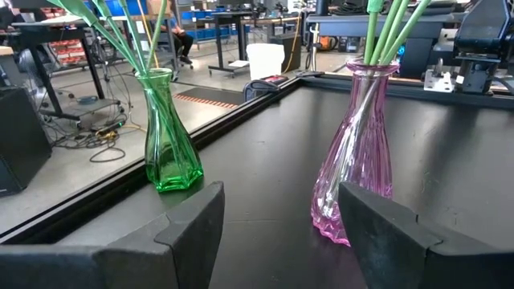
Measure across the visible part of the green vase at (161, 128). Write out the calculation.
Real span ≈ 12.7 cm
Endpoints: (145, 76), (180, 189)
Apparent span = sqrt((180 - 145)^2 + (189 - 76)^2) = 118 px
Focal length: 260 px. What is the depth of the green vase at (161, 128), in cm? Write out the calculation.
Distance = focal length * real span / apparent span = 260 * 12.7 / 118 = 28.0 cm
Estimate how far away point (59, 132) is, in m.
2.515
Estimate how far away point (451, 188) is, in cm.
28.2
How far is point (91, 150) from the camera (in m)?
2.217
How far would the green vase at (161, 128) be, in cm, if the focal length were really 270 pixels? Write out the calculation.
Distance = focal length * real span / apparent span = 270 * 12.7 / 118 = 29.1 cm
